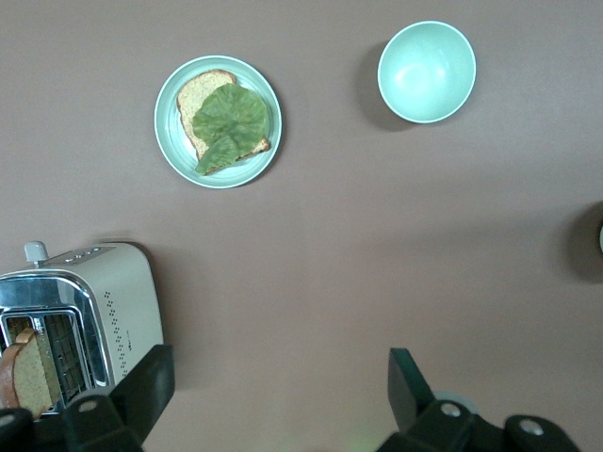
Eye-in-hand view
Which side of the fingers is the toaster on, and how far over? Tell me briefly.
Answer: It comes to 0.269 meters to the left.
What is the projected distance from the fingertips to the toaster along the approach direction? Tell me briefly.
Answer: About 0.297 meters.
